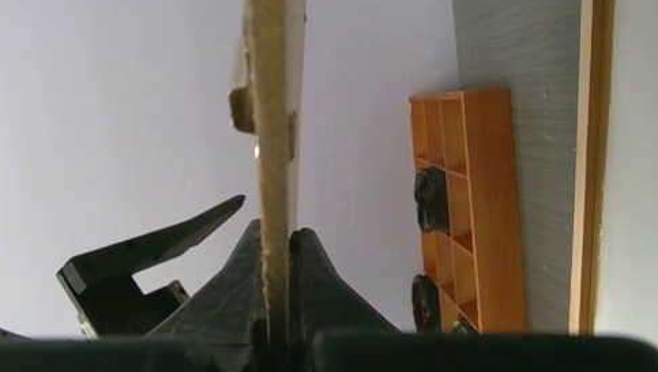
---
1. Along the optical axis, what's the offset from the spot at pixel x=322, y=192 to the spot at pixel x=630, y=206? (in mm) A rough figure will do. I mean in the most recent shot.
-446 mm
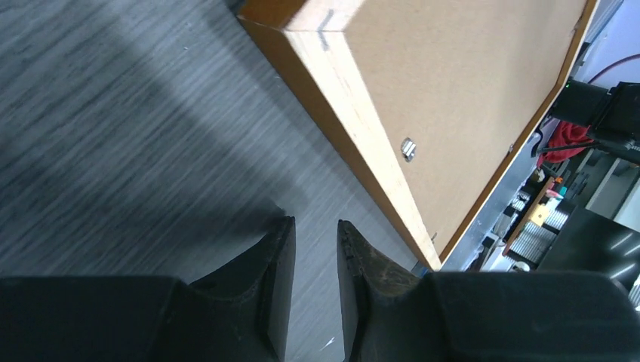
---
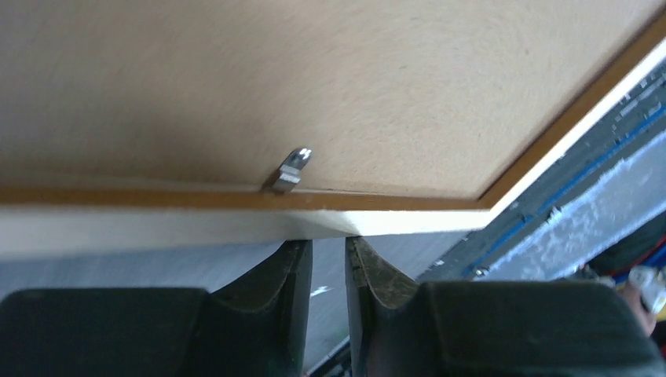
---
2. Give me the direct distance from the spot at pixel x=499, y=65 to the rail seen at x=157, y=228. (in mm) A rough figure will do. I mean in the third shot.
138 mm
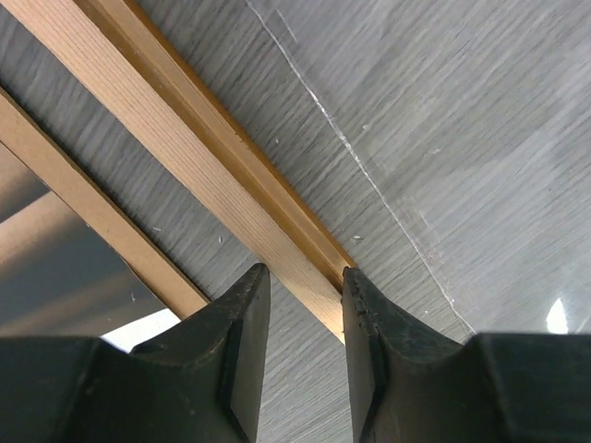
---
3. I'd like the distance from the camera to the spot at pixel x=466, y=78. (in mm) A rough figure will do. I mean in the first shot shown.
732 mm
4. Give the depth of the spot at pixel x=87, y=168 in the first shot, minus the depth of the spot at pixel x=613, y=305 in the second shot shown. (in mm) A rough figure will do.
792 mm
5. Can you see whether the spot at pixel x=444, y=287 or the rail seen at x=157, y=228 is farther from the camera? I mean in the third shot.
the rail seen at x=157, y=228
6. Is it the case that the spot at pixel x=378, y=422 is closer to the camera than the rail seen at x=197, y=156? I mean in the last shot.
yes
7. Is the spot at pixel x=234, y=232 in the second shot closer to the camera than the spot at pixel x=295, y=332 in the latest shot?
yes
